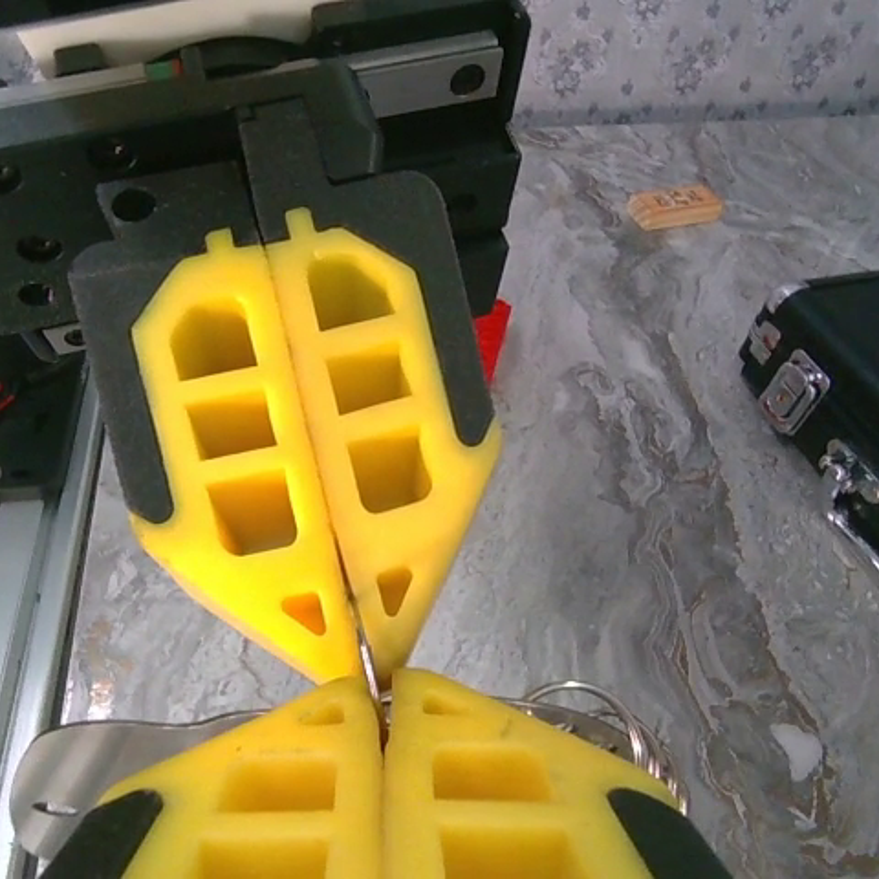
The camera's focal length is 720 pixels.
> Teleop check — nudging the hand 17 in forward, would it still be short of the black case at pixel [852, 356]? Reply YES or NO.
NO
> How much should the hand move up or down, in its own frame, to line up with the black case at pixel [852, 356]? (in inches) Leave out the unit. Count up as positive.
-1.4
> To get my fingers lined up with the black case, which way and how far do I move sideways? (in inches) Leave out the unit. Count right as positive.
8.9
